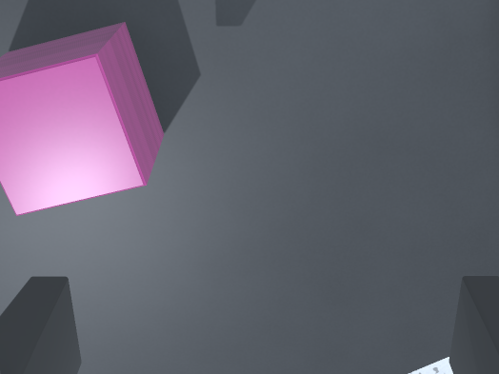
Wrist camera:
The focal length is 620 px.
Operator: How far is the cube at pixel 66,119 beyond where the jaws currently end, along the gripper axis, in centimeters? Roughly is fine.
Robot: 5cm
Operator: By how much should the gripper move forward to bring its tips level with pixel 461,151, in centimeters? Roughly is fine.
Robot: 8cm
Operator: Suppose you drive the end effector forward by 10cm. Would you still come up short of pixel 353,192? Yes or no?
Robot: no
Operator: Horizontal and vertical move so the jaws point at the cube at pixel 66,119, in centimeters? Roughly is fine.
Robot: 4cm to the left, 2cm up
